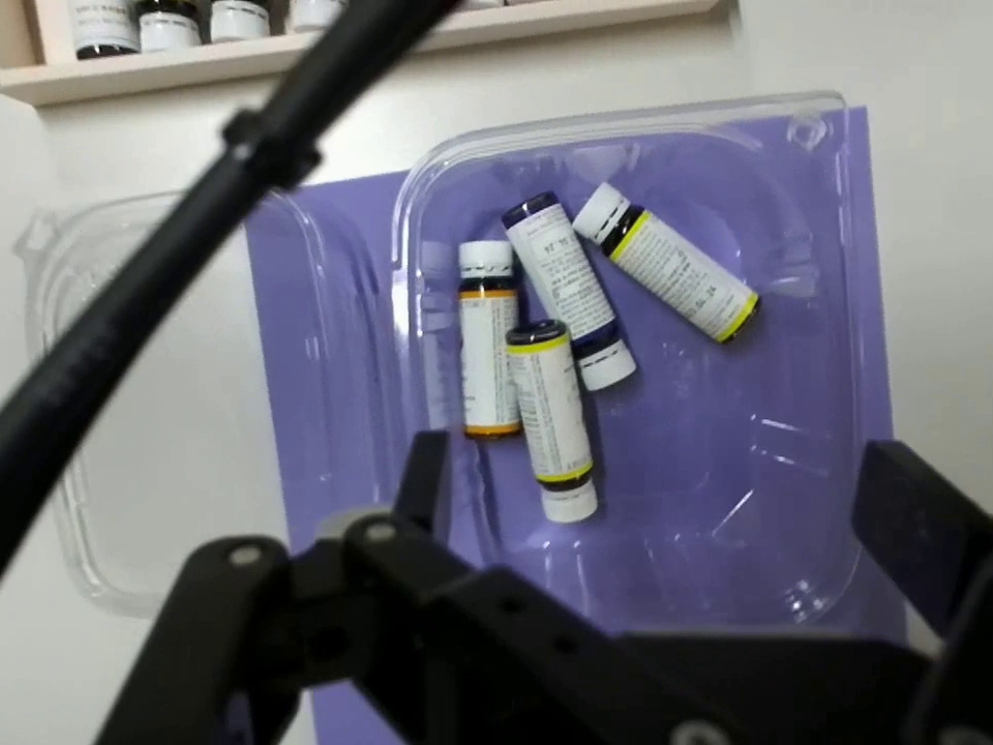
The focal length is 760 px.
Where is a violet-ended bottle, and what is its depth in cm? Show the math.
Position in the image: (568, 285)
Endpoints: (525, 202), (617, 383)
Span in the image = sqrt((617 - 525)^2 + (383 - 202)^2) = 203 px
Real span ≈ 7.9 cm
Depth = focal length * real span / span in the image = 760 * 7.9 / 203 = 29.6 cm
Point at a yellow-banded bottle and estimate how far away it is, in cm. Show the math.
Position in the image: (669, 266)
Endpoints: (586, 203), (744, 323)
Span in the image = sqrt((744 - 586)^2 + (323 - 203)^2) = 198 px
Real span ≈ 7.6 cm
Depth = focal length * real span / span in the image = 760 * 7.6 / 198 = 29.2 cm
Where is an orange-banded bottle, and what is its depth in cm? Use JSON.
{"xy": [489, 347], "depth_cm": 29.4}
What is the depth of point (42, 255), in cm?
32.4
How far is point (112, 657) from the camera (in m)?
0.340
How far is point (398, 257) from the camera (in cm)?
30.7
